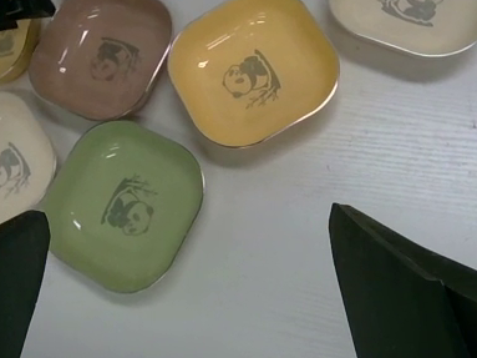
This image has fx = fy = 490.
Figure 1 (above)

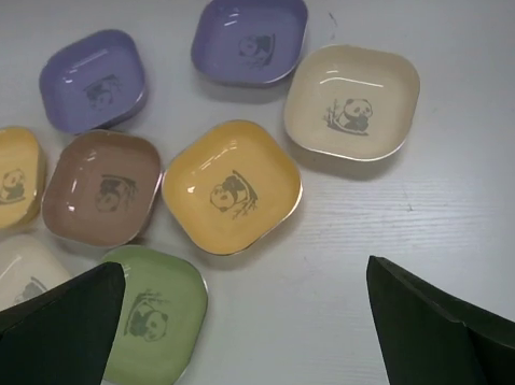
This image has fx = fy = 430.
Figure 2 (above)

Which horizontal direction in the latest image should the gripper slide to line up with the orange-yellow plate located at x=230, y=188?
Left
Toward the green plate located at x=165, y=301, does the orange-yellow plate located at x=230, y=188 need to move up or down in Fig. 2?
Down
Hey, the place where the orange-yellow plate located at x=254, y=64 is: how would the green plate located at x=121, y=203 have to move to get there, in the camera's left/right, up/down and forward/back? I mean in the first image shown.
5.1 inches to the right, 5.4 inches up, 0.3 inches forward
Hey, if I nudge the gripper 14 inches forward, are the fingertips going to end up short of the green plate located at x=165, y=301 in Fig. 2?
Nope
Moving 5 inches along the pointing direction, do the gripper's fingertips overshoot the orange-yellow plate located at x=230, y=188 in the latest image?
Nope
